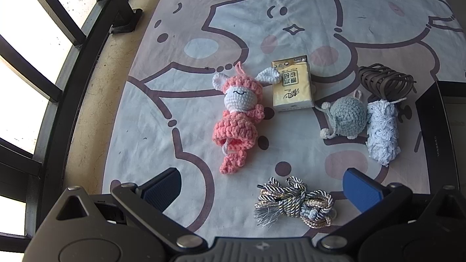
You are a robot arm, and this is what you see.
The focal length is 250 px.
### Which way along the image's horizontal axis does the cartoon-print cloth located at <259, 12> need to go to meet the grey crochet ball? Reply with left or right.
Right

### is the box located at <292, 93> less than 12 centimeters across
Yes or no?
Yes

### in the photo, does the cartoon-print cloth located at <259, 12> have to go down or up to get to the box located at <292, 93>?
Down

